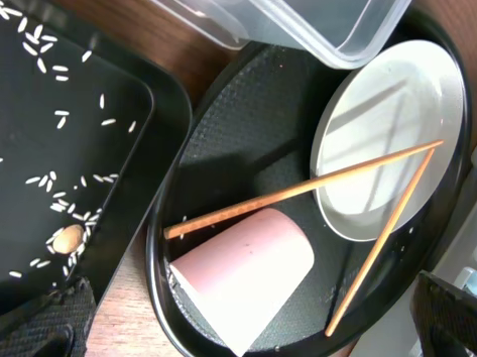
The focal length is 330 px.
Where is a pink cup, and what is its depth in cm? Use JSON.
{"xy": [239, 274], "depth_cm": 20.4}
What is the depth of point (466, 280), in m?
0.384
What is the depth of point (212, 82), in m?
0.215
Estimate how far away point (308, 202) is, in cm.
29.5
